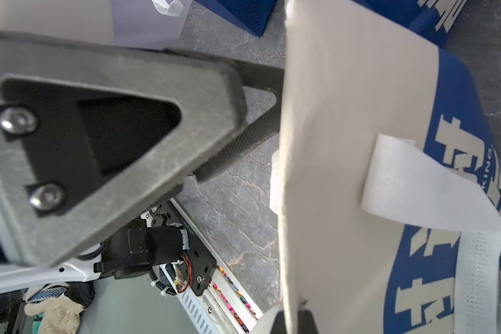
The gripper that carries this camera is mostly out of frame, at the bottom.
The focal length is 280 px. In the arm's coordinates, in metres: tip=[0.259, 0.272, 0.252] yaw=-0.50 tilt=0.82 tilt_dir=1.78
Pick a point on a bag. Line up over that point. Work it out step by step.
Bag: at (387, 187)
Going straight down, the gripper lands at: (427, 248)
Error right in the picture ~ 0.026 m (measured in the arm's xy plane; from this camera angle, the point appears left of the landing spot)
Error up in the picture ~ 0.045 m
Picture right, in the arm's axes = (cos(yaw), sin(yaw)) = (cos(-0.50), sin(-0.50)) = (0.878, -0.479)
Picture up, in the arm's axes = (-sin(yaw), cos(yaw)) = (0.479, 0.878)
Move = error right * picture right + error up * picture up = 0.026 * (0.878, -0.479) + 0.045 * (0.479, 0.878) = (0.044, 0.027) m
New position = tip + move = (0.259, 0.272) + (0.044, 0.027) = (0.303, 0.299) m
Distance to move = sqrt(0.044**2 + 0.027**2) = 0.052 m
Already lined up (within 0.02 m)? 0.052 >= 0.02, so no
